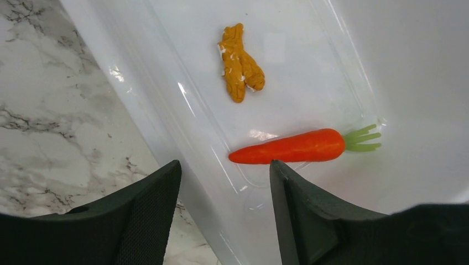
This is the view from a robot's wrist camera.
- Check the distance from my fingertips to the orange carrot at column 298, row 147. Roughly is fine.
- 16 centimetres.
